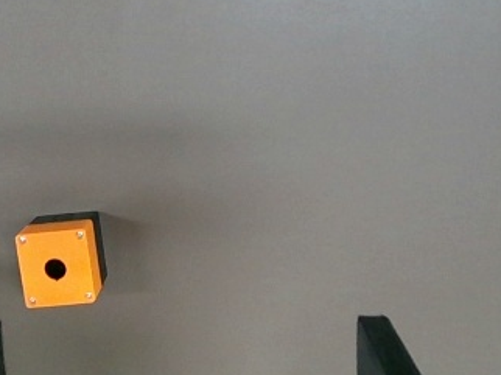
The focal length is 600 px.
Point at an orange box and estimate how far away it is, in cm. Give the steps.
Pixel: (58, 248)
Endpoints: (55, 216), (67, 304)
Apparent span = √((67 − 55)² + (304 − 216)²) = 89 px
True span ≈ 9.0 cm
Depth = focal length × true span ÷ apparent span = 600 × 9.0 ÷ 89 = 60.7 cm
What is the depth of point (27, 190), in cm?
65.1
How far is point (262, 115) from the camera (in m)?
0.64
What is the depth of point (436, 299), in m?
0.66
